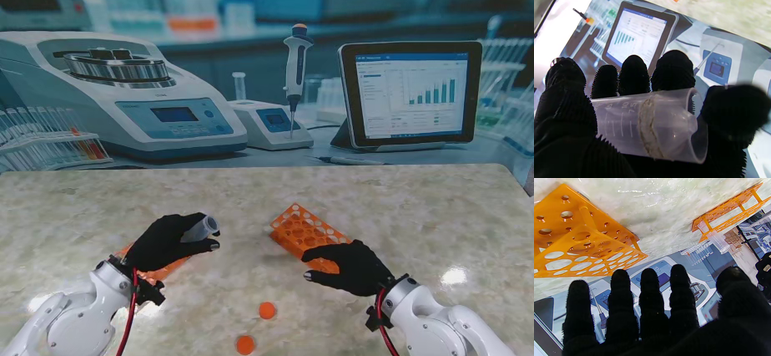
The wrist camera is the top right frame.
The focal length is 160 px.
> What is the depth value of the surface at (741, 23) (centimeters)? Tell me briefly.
Depth: 41.7 cm.
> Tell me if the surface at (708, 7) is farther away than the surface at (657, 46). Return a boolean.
False
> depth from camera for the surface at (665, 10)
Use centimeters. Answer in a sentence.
Its depth is about 81.7 cm.
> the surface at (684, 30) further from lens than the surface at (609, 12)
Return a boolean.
False
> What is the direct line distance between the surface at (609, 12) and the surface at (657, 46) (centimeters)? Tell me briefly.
Just about 44.9 cm.
